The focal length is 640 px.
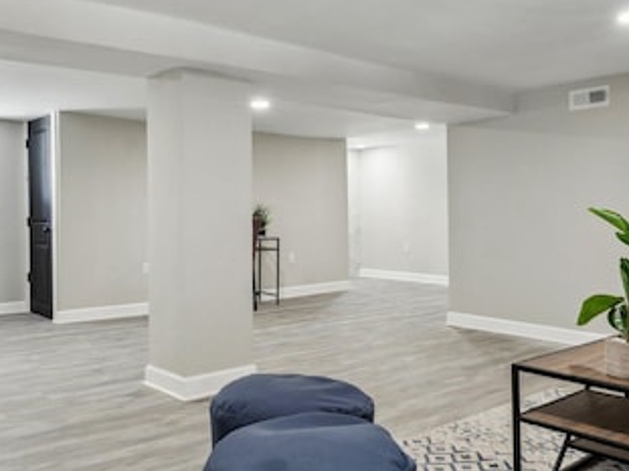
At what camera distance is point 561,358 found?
2.61 metres

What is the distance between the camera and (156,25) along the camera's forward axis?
3.48 metres

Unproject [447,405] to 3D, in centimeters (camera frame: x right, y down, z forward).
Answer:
(78, 100, 378)

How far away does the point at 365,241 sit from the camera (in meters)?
11.0

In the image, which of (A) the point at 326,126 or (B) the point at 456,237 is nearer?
(B) the point at 456,237

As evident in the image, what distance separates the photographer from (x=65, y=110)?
21.9 ft

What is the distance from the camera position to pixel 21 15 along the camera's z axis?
9.87 feet

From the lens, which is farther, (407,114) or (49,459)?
(407,114)

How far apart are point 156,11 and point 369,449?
253cm

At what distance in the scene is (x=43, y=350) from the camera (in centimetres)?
538

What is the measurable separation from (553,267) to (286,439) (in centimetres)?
411

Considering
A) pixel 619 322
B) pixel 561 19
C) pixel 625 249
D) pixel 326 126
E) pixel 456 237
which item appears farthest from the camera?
pixel 326 126

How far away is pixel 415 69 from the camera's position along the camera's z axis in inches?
191

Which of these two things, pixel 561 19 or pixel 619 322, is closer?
pixel 619 322

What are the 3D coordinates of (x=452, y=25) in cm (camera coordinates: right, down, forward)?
(79, -121, 368)

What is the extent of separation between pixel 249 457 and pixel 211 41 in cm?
256

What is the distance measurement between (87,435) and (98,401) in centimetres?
62

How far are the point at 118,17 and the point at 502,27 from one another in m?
2.17

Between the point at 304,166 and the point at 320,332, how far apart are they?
3.44 metres

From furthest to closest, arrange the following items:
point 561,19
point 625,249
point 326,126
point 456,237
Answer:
point 326,126
point 456,237
point 625,249
point 561,19

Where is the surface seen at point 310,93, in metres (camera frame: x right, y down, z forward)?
(-0.03, -1.04, 4.70)

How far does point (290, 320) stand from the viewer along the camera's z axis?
22.4 feet

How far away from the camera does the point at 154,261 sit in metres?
4.20
